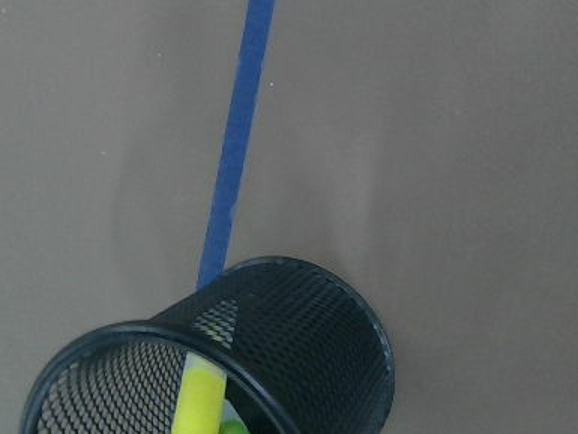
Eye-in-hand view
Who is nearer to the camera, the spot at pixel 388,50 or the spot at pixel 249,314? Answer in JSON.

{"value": "spot at pixel 249,314"}

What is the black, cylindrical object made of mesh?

It is a mesh pen holder.

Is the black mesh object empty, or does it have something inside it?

It has something inside it.

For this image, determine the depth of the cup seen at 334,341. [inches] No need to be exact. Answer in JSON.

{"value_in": 9}

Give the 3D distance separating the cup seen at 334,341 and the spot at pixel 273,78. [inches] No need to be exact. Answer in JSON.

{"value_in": 4}

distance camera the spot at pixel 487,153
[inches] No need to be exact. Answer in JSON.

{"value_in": 9}

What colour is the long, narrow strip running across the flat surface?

The strip is blue.

